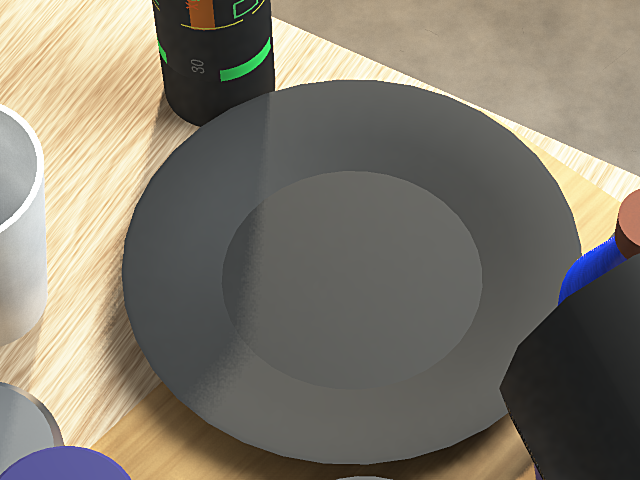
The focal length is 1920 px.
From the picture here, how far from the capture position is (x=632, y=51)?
84.42 inches

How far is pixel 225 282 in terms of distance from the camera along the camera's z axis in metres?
0.955

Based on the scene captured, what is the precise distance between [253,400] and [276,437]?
26 mm

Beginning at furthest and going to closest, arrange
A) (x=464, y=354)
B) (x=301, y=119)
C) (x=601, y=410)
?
1. (x=301, y=119)
2. (x=464, y=354)
3. (x=601, y=410)

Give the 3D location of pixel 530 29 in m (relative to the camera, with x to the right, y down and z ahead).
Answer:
(0.238, -0.238, 2.165)

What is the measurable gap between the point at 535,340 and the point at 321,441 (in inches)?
13.17

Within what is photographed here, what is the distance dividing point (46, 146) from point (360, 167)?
0.167m

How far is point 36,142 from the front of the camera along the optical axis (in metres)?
0.880

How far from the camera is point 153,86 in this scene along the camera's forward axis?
1035 millimetres

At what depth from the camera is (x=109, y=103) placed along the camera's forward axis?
1.029 m

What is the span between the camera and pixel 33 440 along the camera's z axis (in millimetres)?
872

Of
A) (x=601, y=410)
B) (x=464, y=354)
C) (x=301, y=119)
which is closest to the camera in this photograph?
(x=601, y=410)

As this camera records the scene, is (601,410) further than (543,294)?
No

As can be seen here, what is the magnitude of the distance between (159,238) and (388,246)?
0.115 metres

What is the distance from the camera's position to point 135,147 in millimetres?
1012

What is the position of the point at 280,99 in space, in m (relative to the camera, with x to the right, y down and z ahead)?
(-0.021, -0.073, 1.000)

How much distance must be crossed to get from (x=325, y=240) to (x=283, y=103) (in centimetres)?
8.1

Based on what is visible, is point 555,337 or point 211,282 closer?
point 555,337

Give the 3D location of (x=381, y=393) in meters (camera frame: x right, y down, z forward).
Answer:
(0.029, 0.073, 0.915)

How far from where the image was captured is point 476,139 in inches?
38.84

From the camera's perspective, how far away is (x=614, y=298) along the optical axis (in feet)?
1.815

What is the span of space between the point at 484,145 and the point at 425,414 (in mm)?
159

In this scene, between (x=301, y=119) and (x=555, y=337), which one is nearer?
(x=555, y=337)
